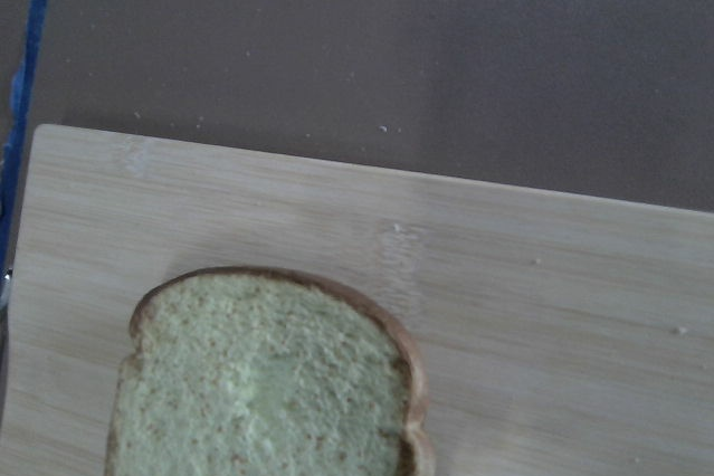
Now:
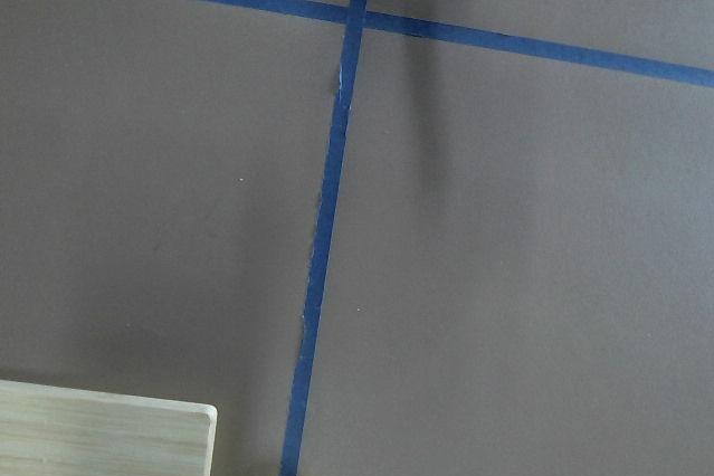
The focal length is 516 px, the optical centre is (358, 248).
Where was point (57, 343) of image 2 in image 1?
[669, 139]
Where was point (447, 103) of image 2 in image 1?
out of view
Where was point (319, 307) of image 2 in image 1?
out of view
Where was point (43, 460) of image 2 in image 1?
[675, 331]
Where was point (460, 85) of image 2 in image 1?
out of view
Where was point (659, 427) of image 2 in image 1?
out of view
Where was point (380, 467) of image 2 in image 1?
out of view
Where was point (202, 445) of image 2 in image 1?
out of view
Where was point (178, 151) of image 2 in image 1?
out of view
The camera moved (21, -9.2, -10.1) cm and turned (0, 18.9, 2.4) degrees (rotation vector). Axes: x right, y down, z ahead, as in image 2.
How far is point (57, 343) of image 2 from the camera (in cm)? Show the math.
Same point in image 1: (669, 139)
Lens distortion: small
Without the rotation = (669, 139) rotated by (0, -18.9, -2.4) degrees = (465, 144)
Parallax in x = 465 - 57 = 408 px
Pixels from centre = 465 - 358 = 107 px
Depth = (focal length × move right - pixels from centre × move ahead) / parallax = (516 × 21 - 107 × (-10.1)) / 408 = (10836 - (-1080.7)) / 408 = 11916.7 / 408 = 29.2 cm
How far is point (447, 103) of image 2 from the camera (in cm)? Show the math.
Same point in image 1: out of view, so can't triangulate
Depth ≈ 30.6 cm
